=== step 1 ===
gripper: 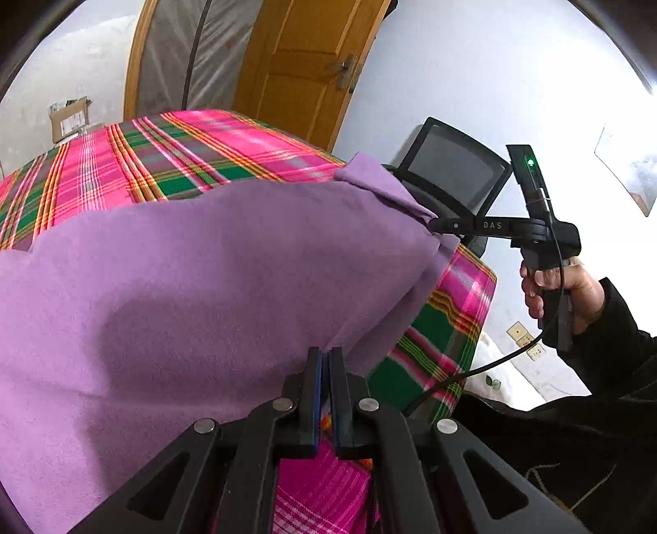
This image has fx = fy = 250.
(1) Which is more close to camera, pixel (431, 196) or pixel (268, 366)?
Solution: That's pixel (268, 366).
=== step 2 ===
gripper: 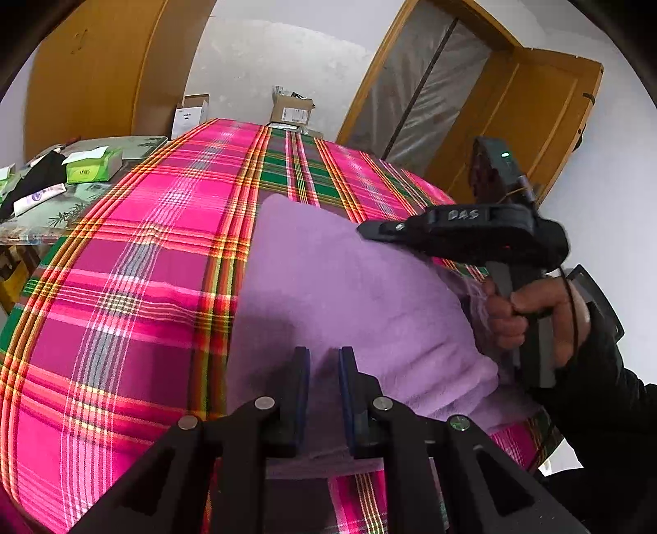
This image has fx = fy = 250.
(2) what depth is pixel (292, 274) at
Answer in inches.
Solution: 6.3 inches or so.
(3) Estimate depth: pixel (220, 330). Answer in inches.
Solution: 5.4 inches from the camera.
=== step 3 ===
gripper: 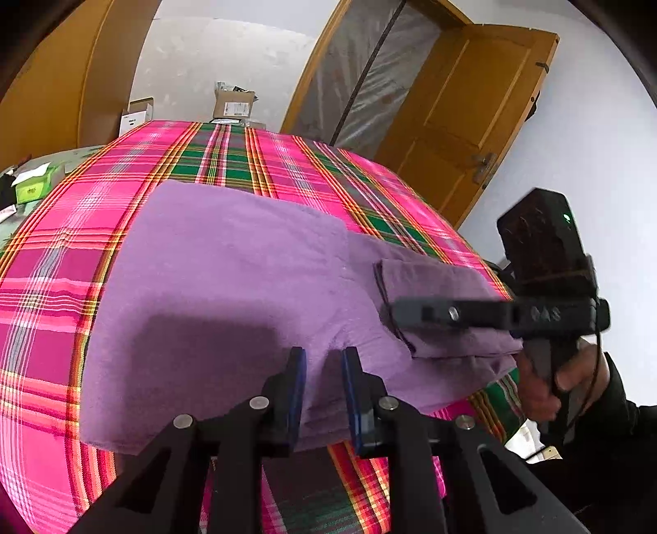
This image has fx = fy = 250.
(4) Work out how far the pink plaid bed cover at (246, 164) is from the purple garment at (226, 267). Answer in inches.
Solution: About 10.8 inches apart.
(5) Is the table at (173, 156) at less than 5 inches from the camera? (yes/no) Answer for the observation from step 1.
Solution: no
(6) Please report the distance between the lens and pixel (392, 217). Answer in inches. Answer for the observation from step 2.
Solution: It's about 14.1 inches away.
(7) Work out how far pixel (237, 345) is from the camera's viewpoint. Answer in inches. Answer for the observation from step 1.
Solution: Around 4.6 inches.
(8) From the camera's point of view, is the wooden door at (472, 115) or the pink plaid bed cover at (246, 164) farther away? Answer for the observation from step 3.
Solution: Farther: the wooden door
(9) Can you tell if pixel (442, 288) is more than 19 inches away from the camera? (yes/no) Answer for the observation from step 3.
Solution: no
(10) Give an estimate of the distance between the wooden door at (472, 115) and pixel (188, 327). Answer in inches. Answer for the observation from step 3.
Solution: approx 59.3 inches
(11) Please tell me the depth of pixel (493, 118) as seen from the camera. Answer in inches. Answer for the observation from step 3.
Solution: 32.3 inches, roughly.
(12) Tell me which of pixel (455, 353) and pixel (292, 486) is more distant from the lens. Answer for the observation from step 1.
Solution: Pixel (455, 353) lies farther out.
